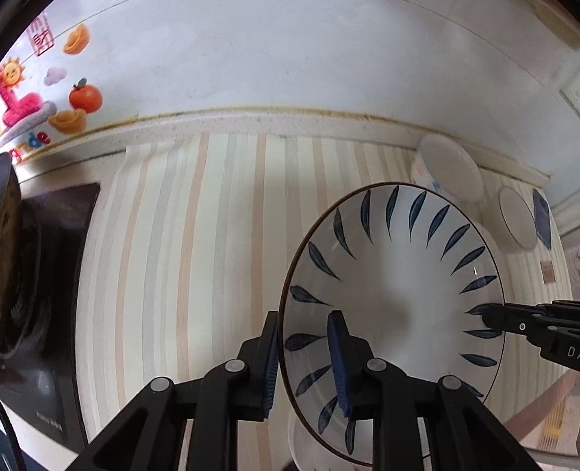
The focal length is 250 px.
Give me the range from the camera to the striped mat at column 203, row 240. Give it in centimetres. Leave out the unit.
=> 26.0
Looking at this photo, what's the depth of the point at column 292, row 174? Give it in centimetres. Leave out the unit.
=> 30.3
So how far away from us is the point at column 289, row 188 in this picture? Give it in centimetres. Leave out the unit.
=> 29.4
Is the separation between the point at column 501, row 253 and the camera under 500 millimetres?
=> yes
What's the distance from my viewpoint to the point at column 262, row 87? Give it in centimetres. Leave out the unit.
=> 26.2
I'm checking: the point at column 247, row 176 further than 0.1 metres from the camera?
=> yes
